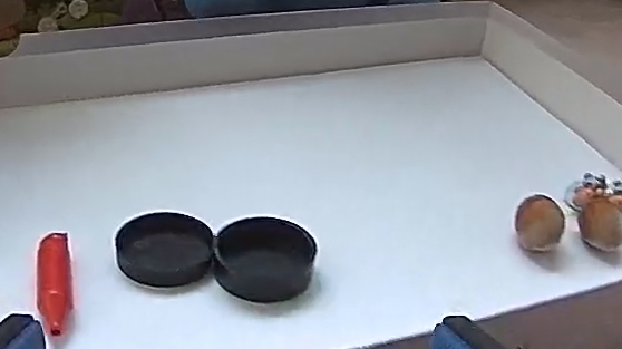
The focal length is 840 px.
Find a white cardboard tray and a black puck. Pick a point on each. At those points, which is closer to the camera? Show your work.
White cardboard tray: pixel (400, 133), depth ~ 37.0 cm
Black puck: pixel (263, 259), depth ~ 27.5 cm
Compare the depths: 27.5 < 37.0
Answer: black puck
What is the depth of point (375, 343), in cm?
20.0
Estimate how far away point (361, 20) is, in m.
0.42
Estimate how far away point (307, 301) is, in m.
0.27
